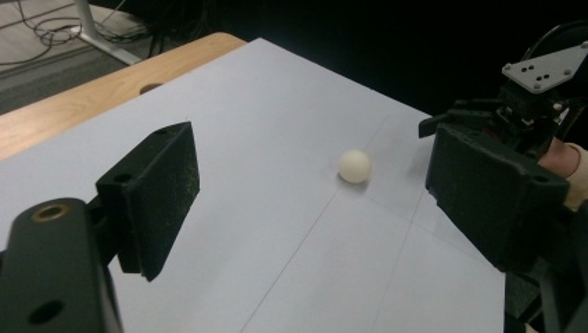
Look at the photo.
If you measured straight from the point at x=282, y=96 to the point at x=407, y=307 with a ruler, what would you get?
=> about 341 millimeters
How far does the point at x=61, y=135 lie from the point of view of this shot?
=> about 345 millimeters
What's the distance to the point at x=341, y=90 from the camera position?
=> about 531 millimeters
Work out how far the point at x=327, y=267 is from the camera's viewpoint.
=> about 291 millimeters
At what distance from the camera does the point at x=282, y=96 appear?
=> about 483 millimeters
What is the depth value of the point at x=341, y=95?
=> about 521 millimeters
